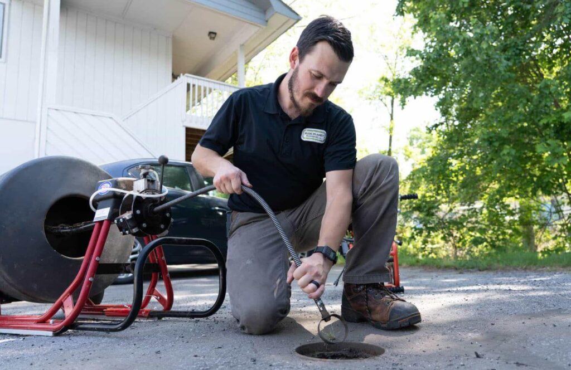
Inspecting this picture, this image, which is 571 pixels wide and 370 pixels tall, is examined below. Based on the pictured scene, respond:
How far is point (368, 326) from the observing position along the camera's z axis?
2.17m

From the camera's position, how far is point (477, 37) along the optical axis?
6.45 meters

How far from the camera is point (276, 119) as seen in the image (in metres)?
2.34

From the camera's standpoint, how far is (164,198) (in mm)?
2322

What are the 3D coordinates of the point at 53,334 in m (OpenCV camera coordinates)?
(-1.04, 0.67, 2.12)

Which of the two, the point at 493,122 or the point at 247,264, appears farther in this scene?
the point at 493,122

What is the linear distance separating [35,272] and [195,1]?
7.32 meters

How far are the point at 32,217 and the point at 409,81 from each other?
6.70 meters

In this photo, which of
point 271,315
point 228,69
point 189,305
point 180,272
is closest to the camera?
point 271,315

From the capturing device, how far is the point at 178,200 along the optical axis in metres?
2.07

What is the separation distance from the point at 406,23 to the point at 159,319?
1994cm

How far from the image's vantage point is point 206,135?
2312 millimetres

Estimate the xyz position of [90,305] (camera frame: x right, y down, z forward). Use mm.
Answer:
(-1126, 694, 2732)

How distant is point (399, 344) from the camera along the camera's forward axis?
182 cm

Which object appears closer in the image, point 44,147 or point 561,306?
point 561,306

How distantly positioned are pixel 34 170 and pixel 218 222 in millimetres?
3231

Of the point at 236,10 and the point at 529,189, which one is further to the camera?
the point at 236,10

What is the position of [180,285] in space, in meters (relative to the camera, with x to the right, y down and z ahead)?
(-1.04, 1.00, 4.68)

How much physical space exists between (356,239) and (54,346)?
139cm

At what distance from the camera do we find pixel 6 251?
2299 millimetres

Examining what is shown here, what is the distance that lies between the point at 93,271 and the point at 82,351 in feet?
1.25

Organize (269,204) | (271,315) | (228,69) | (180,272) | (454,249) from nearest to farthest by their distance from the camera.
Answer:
(271,315)
(269,204)
(180,272)
(454,249)
(228,69)

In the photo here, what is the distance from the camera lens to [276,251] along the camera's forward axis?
2.29 m
